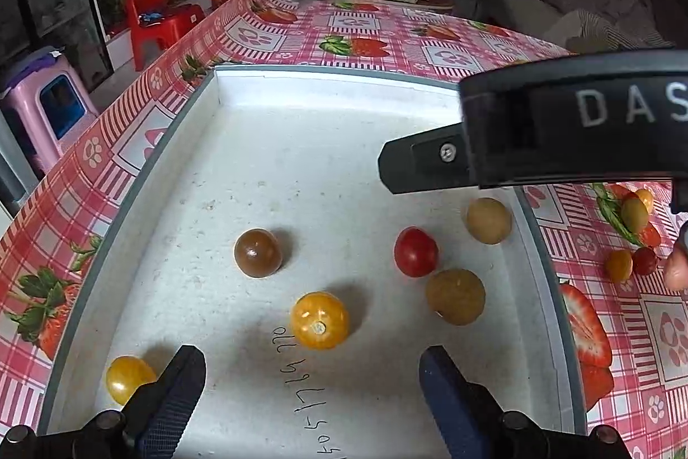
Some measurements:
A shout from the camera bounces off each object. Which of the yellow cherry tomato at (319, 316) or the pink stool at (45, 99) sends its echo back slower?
The pink stool.
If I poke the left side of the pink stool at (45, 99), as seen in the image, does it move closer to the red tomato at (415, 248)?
Yes.
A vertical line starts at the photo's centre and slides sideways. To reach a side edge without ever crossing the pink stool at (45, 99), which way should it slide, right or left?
Right.
